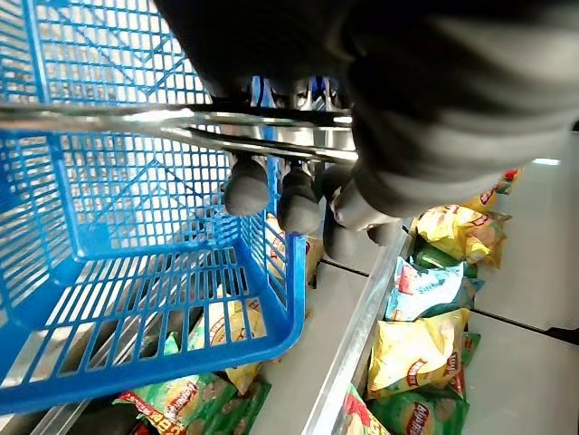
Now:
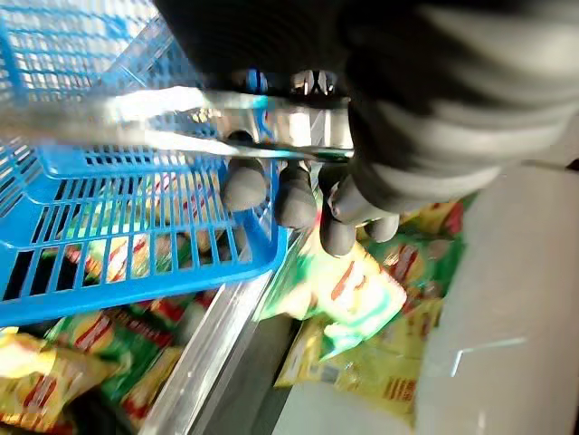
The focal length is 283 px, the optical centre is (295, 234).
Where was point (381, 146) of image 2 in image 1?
on the gripper
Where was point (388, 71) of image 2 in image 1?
on the gripper
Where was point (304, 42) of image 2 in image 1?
on the gripper
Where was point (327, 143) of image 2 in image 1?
moved
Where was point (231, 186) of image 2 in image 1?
moved
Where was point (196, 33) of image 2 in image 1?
on the gripper
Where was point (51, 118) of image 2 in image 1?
moved
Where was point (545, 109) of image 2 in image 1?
on the gripper
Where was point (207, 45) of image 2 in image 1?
on the gripper
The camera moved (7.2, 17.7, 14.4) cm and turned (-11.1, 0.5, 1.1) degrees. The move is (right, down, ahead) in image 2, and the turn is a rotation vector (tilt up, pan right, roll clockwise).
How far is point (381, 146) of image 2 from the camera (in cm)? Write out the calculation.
Same point in image 1: it moves with the camera, so can't triangulate
Depth ~ 6.7 cm
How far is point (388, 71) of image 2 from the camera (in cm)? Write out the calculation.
Same point in image 1: it moves with the camera, so can't triangulate
Depth ~ 5.5 cm
